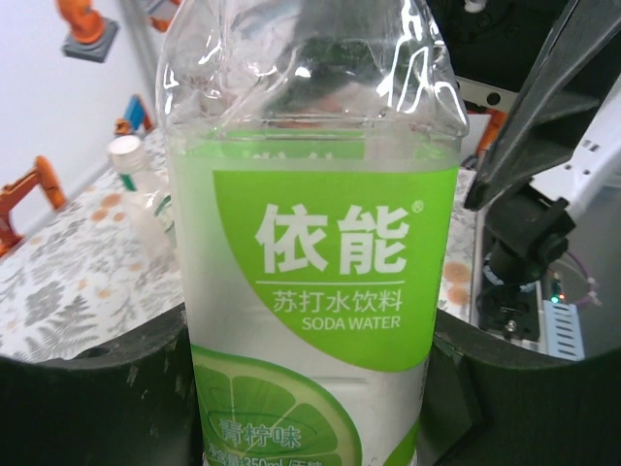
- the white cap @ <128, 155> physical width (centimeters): 3.8
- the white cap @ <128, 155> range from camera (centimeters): 44.1
